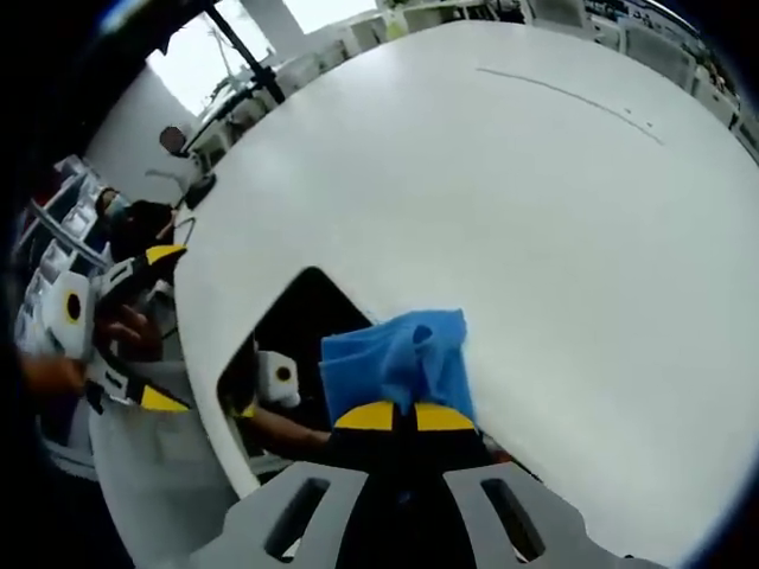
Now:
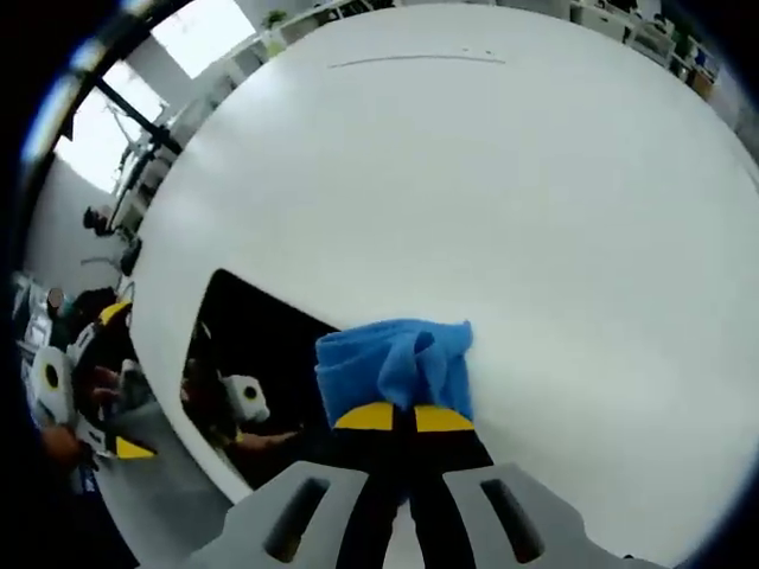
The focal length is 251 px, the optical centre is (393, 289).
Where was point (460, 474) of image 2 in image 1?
on the gripper
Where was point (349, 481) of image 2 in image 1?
on the gripper
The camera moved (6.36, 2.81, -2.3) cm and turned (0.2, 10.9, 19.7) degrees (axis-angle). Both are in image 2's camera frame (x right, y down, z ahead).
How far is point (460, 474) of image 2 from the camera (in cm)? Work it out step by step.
Same point in image 1: it moves with the camera, so can't triangulate
Depth by eye ≈ 5.5 cm
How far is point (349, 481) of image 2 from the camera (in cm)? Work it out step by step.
Same point in image 1: it moves with the camera, so can't triangulate
Depth by eye ≈ 5.1 cm
